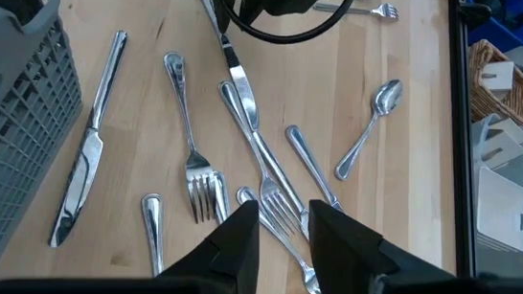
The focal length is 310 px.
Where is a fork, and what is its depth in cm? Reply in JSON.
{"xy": [200, 172], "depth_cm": 31.4}
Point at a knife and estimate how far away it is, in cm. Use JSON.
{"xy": [92, 146], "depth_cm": 29.6}
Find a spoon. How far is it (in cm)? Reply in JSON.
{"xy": [387, 96], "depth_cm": 44.8}
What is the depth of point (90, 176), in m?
0.29
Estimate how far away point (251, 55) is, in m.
0.39
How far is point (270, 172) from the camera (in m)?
0.37
